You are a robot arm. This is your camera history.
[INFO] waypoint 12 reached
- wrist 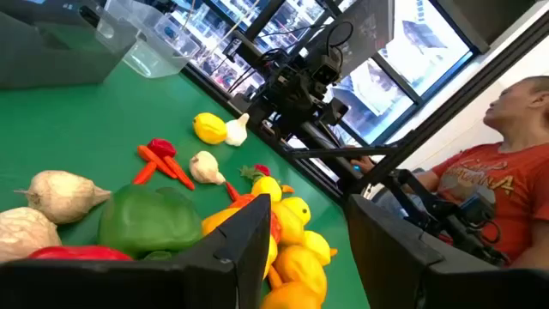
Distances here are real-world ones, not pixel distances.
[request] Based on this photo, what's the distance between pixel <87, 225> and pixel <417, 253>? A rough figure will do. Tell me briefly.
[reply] Roughly 259 millimetres in a straight line.
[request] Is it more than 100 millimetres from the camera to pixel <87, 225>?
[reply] Yes.
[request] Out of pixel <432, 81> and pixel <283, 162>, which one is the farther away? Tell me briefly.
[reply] Pixel <432, 81>, by depth.
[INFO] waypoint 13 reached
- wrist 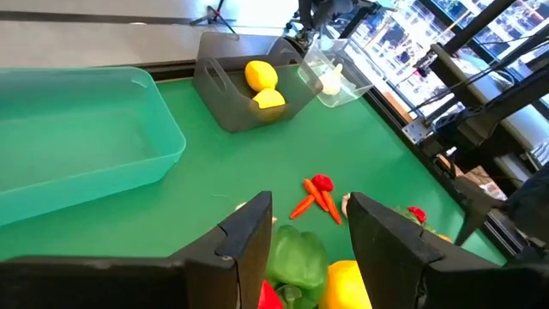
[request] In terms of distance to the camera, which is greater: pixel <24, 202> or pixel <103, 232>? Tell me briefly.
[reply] Pixel <103, 232>, I'd say.
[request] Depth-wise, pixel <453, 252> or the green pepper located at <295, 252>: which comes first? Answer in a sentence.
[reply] Pixel <453, 252> is in front.
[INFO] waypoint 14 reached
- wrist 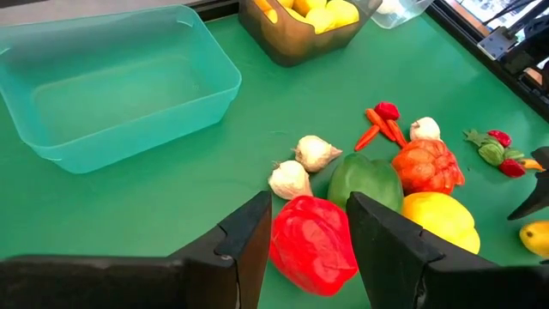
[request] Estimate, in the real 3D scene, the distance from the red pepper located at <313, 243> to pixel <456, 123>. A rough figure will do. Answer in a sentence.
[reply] It comes to 397 millimetres.
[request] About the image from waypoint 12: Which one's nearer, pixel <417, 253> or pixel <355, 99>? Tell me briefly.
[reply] Should be pixel <417, 253>.
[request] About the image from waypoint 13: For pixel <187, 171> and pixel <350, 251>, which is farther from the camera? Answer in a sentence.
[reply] Pixel <350, 251> sits farther back.
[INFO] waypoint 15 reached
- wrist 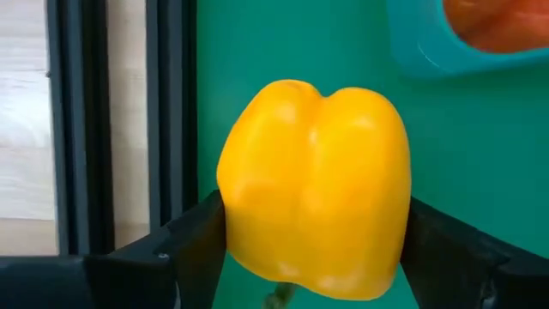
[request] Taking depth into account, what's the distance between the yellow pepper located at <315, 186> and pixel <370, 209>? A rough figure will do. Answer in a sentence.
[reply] My estimate is 16 millimetres.
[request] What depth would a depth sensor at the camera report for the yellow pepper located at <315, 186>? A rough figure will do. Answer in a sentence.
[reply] That's 76 millimetres.
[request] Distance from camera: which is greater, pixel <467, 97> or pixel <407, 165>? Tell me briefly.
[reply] Pixel <467, 97>, by depth.
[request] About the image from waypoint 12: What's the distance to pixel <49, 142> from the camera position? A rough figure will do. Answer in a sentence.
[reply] Its depth is about 269 millimetres.
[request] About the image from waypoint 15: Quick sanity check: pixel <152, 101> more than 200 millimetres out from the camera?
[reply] No.
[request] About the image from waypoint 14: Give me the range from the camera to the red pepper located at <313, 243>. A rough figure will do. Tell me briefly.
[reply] Maybe 222 millimetres.
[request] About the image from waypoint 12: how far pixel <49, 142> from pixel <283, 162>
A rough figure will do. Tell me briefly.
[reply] roughly 523 millimetres
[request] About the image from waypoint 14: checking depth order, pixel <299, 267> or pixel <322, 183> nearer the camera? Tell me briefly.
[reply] Pixel <299, 267>, by the look of it.
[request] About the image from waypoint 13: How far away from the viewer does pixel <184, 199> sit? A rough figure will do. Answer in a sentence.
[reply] I'd say 332 millimetres.
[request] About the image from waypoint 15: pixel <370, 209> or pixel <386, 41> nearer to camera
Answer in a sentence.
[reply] That would be pixel <370, 209>.
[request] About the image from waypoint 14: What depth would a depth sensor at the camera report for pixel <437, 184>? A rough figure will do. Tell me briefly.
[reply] Roughly 327 millimetres from the viewpoint.
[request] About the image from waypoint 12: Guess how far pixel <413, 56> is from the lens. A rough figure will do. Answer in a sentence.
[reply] It's 3151 millimetres away.
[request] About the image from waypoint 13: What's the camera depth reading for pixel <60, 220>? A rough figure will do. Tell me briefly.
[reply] About 259 millimetres.
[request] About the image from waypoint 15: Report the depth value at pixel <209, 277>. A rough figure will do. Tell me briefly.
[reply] 92 millimetres, roughly.
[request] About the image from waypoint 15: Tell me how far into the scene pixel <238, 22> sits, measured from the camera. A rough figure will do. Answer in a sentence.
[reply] The camera is 153 millimetres from pixel <238, 22>.
